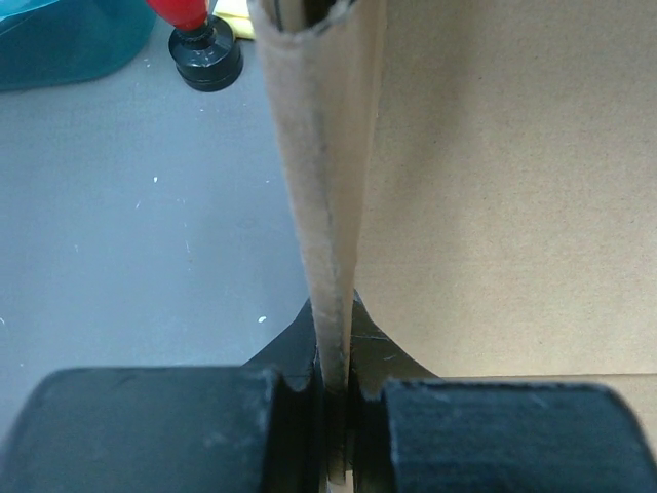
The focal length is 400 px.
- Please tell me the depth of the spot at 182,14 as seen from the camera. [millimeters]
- around 202 mm
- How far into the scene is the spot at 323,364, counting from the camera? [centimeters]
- around 7.8 cm
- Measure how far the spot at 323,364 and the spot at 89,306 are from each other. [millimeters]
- around 190 mm
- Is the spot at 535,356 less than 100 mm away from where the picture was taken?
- no
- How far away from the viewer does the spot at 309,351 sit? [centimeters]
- around 8.8 cm
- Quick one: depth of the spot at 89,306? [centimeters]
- around 21.6 cm
